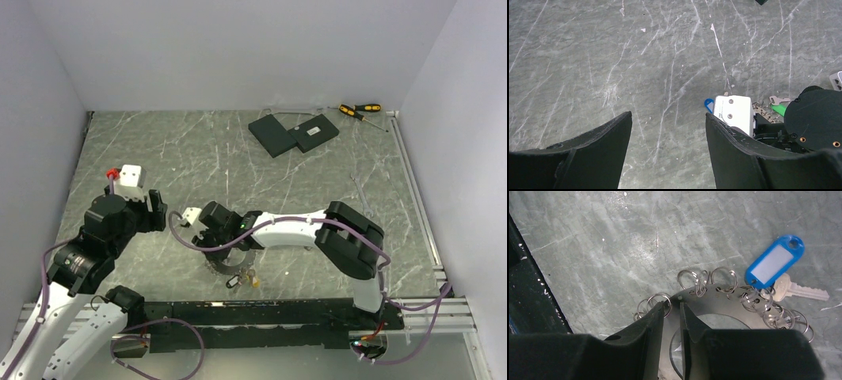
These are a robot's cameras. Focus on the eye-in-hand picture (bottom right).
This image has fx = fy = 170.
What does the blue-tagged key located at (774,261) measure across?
Best guess: 2.2 centimetres.
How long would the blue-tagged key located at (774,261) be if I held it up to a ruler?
Estimated 4.9 centimetres.
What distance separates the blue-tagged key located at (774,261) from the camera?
The camera is 12.8 centimetres from the blue-tagged key located at (774,261).
